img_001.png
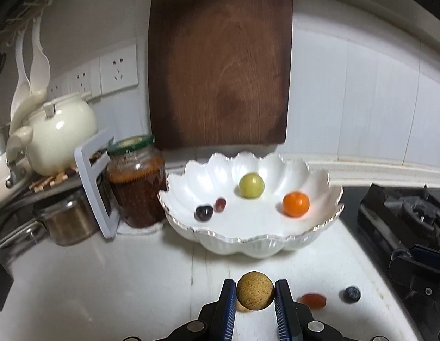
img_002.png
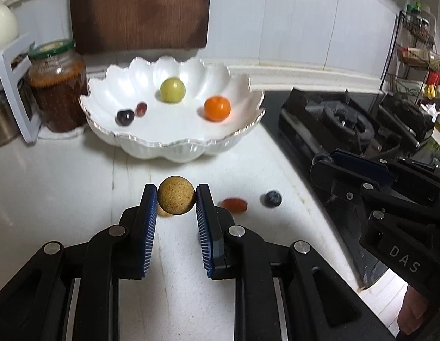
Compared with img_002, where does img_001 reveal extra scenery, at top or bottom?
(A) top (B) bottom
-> A
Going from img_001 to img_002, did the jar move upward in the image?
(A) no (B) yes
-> B
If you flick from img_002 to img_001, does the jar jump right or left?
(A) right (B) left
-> A
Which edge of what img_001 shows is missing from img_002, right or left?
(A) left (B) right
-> A
